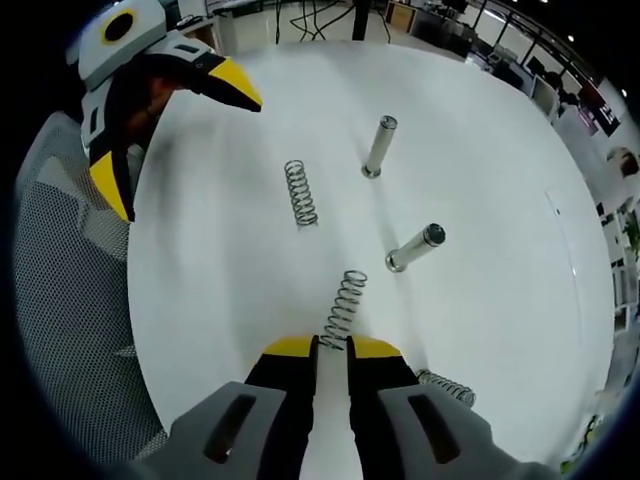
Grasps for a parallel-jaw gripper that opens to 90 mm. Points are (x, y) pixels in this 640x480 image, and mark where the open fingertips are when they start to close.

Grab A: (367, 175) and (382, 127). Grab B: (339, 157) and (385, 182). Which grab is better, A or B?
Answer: A

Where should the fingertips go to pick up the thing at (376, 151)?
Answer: [[358, 148], [397, 153]]

